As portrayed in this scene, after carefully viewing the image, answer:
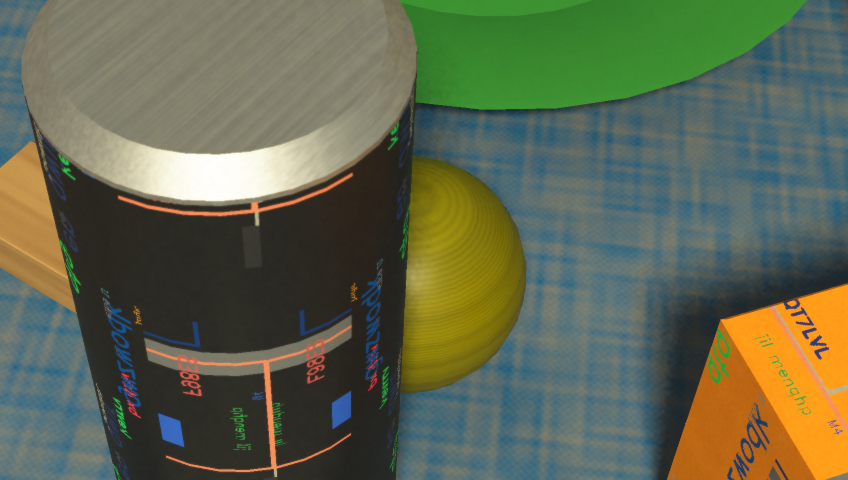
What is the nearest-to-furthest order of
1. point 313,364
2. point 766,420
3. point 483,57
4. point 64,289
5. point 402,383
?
point 313,364 < point 766,420 < point 402,383 < point 64,289 < point 483,57

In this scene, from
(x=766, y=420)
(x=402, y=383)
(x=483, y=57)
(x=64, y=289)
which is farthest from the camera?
(x=483, y=57)

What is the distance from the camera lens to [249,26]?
197 millimetres

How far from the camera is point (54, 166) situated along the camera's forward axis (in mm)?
193

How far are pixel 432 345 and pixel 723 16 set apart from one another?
0.470 feet

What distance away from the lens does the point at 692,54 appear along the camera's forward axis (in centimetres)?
37.2

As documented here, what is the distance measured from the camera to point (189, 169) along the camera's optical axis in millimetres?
183

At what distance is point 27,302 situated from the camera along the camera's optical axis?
332 millimetres

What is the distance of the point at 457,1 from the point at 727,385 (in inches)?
6.81

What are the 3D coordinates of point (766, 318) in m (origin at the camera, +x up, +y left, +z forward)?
(-0.013, -0.058, 0.248)

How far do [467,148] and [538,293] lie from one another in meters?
0.047

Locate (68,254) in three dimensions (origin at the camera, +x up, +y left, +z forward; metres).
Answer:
(-0.002, 0.051, 0.211)

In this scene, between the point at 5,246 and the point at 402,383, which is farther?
the point at 5,246

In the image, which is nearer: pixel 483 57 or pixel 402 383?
pixel 402 383

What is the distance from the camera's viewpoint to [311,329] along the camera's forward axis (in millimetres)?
210

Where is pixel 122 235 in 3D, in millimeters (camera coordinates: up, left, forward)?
(1, 39, 192)

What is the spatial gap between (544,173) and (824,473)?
0.147 m

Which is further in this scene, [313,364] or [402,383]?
[402,383]

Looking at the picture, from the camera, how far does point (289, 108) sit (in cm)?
18.8

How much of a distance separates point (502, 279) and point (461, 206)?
0.017 metres

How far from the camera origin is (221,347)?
0.208 meters

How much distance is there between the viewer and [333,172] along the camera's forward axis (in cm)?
18.7

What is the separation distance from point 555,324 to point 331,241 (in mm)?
144
